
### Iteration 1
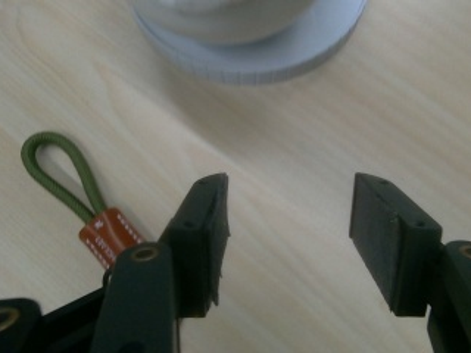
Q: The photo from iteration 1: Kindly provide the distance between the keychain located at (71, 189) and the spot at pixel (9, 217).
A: 0.039 m.

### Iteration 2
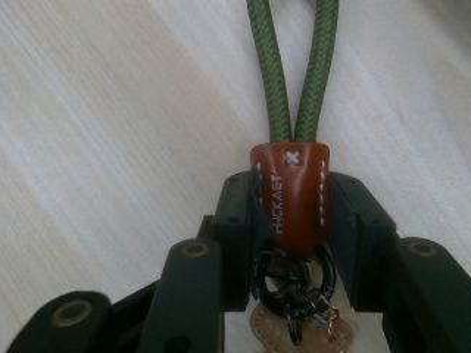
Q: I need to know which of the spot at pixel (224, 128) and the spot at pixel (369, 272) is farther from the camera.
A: The spot at pixel (224, 128).
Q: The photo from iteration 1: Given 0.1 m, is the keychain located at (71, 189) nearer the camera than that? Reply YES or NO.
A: NO.
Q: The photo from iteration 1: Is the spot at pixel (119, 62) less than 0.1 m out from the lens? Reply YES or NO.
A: NO.
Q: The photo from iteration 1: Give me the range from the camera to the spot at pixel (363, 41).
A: 0.217 m.
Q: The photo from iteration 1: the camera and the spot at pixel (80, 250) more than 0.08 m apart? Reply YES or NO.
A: YES.
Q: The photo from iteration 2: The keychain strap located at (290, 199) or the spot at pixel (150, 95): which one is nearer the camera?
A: The keychain strap located at (290, 199).
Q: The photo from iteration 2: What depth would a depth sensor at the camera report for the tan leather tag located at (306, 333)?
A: 0.092 m.
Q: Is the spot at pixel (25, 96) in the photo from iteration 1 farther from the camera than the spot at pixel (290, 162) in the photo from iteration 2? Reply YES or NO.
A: YES.
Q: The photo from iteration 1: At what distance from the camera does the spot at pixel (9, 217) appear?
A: 0.203 m.
